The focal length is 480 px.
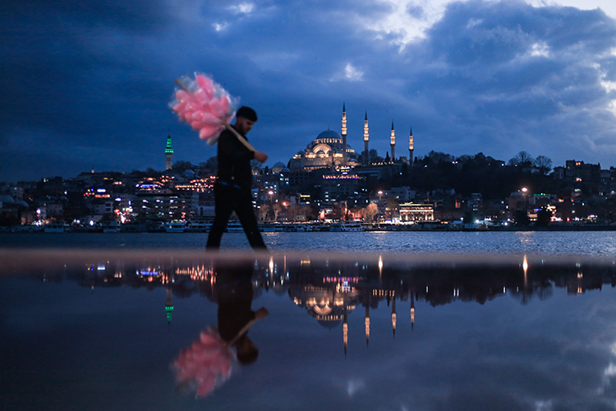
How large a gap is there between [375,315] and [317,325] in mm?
848

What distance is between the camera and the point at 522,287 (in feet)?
25.6

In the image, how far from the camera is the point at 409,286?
759cm

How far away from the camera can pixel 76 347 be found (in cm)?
407

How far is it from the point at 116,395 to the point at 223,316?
2240 mm

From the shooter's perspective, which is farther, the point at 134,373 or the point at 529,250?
the point at 529,250

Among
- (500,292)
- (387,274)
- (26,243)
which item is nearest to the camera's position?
(500,292)

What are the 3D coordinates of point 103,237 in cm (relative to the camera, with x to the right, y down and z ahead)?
(-2204, 349, 5153)

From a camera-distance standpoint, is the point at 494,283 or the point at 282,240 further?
the point at 282,240

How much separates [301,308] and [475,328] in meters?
2.00

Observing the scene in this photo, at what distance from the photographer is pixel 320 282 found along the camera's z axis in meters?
8.10

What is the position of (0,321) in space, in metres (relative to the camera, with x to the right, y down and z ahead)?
(-3.20, 1.21, 4.98)

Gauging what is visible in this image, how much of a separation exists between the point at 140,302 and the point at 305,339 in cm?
283

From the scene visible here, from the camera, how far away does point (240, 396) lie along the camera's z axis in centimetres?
305

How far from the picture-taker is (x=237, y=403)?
296cm

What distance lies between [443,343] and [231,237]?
43451 millimetres

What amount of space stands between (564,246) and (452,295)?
82.0ft

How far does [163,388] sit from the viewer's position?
10.4 ft

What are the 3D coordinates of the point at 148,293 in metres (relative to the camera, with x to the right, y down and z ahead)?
(-2.30, 1.26, 6.89)

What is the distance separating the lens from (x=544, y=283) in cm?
837

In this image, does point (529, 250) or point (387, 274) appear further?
point (529, 250)

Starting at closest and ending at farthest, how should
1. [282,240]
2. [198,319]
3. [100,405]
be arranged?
[100,405]
[198,319]
[282,240]

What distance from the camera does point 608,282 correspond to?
28.9 feet
